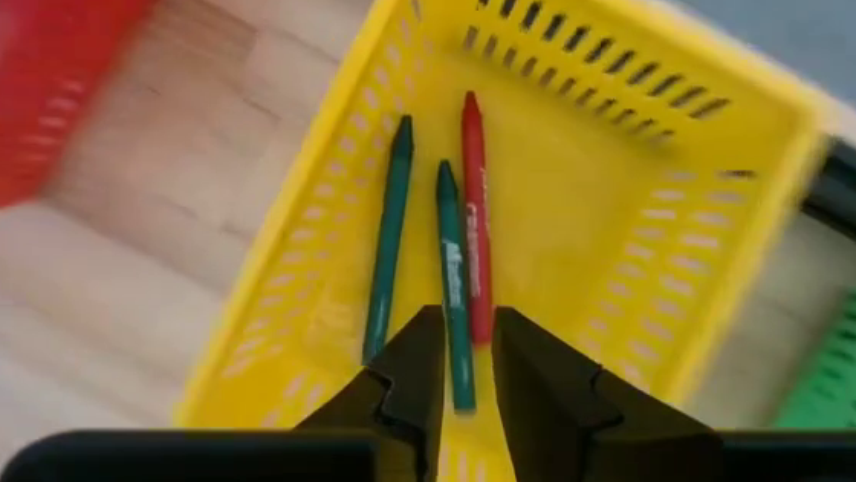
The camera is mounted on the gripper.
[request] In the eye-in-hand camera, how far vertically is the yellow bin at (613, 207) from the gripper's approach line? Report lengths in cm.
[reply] Nudge it 0.4 centimetres up.
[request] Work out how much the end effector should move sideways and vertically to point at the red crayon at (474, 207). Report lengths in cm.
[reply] The move is 0.7 centimetres to the right and 0.5 centimetres up.
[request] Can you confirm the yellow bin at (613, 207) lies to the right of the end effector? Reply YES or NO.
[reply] YES
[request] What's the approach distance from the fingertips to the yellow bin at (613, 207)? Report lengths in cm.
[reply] 7.4 centimetres in the pointing direction.
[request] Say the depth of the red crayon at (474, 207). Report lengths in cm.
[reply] 17.3 centimetres.
